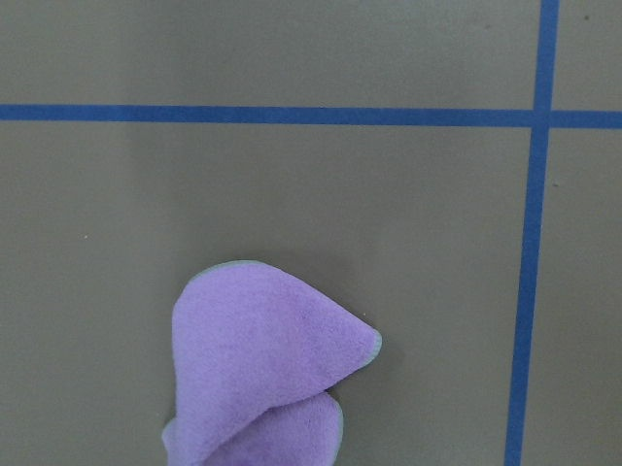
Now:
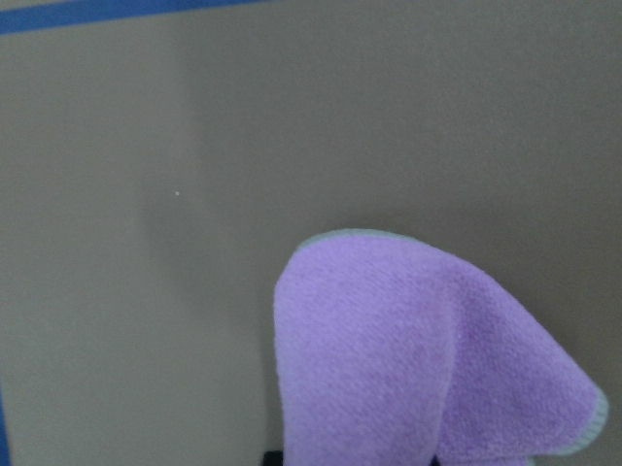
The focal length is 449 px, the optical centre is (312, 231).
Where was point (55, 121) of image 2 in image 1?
[0, 180]
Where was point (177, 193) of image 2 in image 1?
[87, 235]
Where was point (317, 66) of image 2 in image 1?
[183, 161]
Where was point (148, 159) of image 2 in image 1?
[67, 211]
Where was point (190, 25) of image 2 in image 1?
[102, 128]
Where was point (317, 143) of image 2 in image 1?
[182, 208]
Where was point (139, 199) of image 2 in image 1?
[59, 237]
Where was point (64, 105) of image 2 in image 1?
[8, 170]
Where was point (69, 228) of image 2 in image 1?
[5, 255]
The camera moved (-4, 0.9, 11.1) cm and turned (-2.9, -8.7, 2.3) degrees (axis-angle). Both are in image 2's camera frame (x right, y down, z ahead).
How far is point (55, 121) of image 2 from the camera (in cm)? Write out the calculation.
Match in image 1: (0, 180)
Lens distortion: small
Without the rotation = (0, 180) rotated by (2.9, 8.7, -2.3) degrees = (89, 173)
Disparity in y = 173 − 121 = 52 px
Pixels from centre = 173 − 231 = -58 px
Depth = (focal length × move down − pixels from centre × move ahead) / disparity = (449 × 0.9 − (-58) × 11.1) / 52 = (404.1 − (-643.8)) / 52 = 1047.9 / 52 = 20.2 cm
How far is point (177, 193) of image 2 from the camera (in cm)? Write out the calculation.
Match in image 1: (87, 235)
Lens distortion: small
Without the rotation = (87, 235) rotated by (2.9, 8.7, -2.3) degrees = (167, 220)
Disparity in y = 220 − 193 = 27 px
Pixels from centre = 220 − 231 = -11 px
Depth = (focal length × move down − pixels from centre × move ahead) / disparity = (449 × 0.9 − (-11) × 11.1) / 27 = (404.1 − (-122.1)) / 27 = 526.2 / 27 = 19.5 cm
